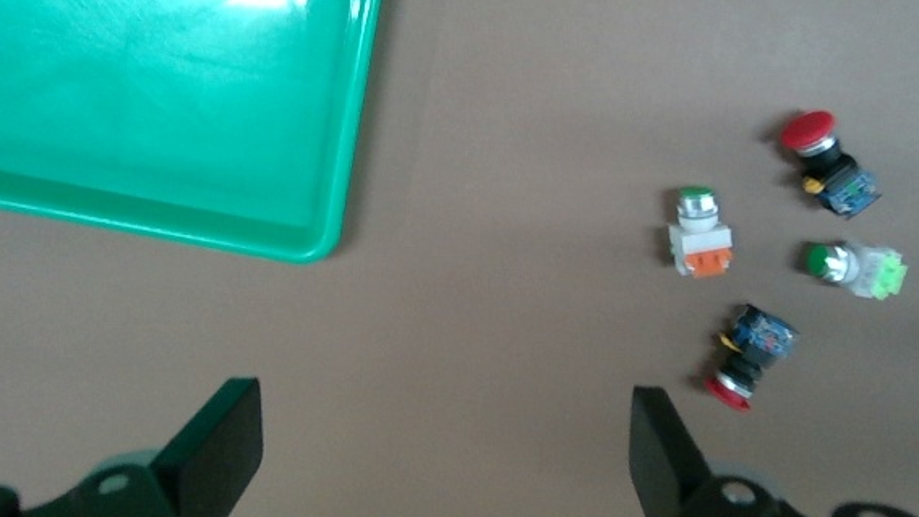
- When the gripper slides sideways to push the red-capped button at (x=811, y=127), which side of the gripper leads, left or right, from the camera's view?
- Right
- Viewed in portrait after an anticlockwise quarter-turn, does the green tray at (x=169, y=13) lie toward the bottom or top?
- Bottom
